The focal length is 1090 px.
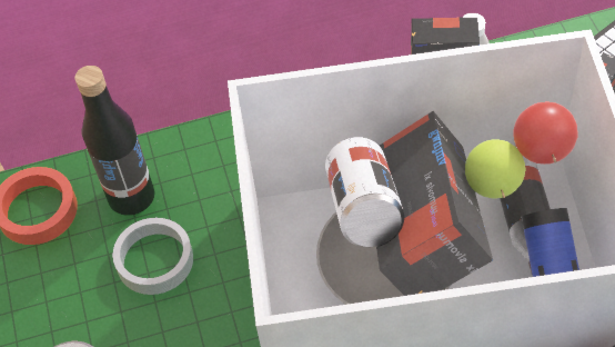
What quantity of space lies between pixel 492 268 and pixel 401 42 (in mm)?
772

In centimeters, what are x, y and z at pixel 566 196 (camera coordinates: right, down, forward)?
(31.7, 2.8, 133.1)

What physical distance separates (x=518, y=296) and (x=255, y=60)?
3.150ft

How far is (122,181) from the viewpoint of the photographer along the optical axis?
1301 mm

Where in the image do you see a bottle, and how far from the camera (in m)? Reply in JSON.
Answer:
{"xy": [113, 146], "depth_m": 1.246}

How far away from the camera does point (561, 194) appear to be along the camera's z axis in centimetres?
133.3

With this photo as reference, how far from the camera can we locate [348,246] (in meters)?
1.293

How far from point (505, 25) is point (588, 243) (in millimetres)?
808

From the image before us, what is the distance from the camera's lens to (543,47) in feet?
3.923

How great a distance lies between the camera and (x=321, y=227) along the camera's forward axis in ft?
4.355

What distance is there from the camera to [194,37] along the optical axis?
1.807 m

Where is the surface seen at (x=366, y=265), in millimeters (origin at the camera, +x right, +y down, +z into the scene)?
(70, 108, 1288)

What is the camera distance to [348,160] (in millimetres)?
1148

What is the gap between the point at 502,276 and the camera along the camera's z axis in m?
1.273
